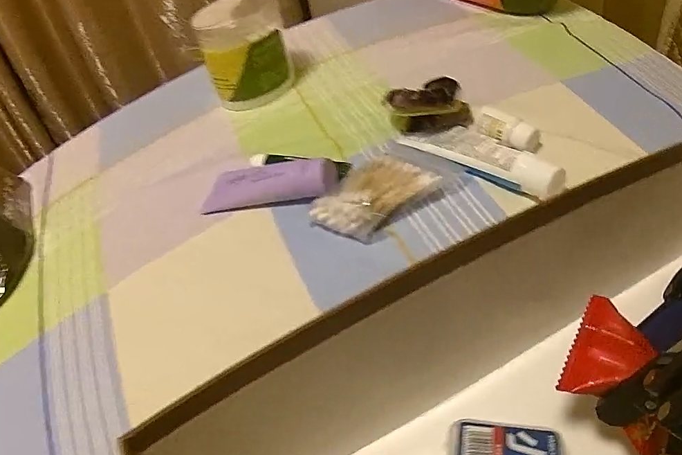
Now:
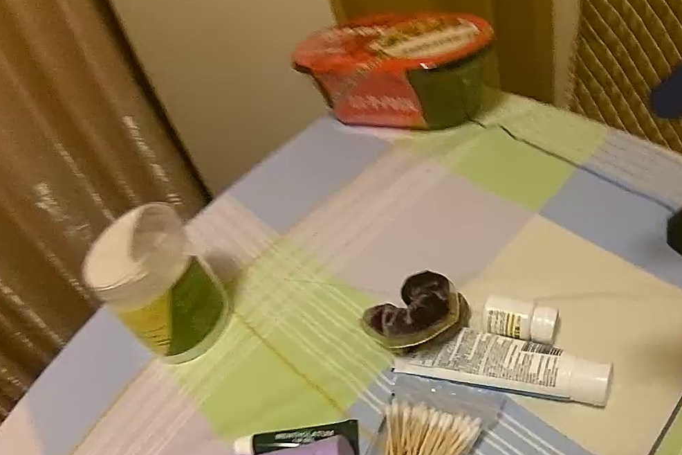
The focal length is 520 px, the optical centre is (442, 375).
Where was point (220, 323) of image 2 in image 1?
[280, 90]
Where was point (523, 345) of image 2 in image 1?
[499, 142]
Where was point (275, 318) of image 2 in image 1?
[323, 95]
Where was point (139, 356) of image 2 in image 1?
[207, 102]
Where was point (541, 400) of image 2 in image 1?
[500, 187]
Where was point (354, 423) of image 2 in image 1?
[348, 165]
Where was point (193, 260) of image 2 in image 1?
[276, 32]
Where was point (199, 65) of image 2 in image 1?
out of view
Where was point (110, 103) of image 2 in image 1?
out of view
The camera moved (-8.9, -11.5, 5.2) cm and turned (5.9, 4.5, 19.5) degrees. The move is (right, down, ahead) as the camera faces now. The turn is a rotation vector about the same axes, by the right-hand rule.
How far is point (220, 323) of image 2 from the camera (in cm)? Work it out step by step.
Same point in image 1: (280, 90)
Lens distortion: too large to triangulate
Depth by eye ≈ 37.2 cm
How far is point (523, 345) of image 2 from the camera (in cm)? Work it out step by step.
Same point in image 1: (499, 142)
Lens distortion: too large to triangulate
Depth by eye ≈ 31.3 cm
